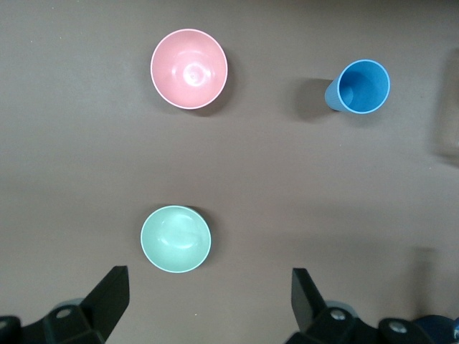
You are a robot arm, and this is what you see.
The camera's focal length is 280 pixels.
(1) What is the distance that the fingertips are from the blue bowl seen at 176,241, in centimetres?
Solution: 44.0 centimetres
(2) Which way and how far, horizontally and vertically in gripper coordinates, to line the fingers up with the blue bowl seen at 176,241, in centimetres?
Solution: 10.1 centimetres to the left, 13.3 centimetres down
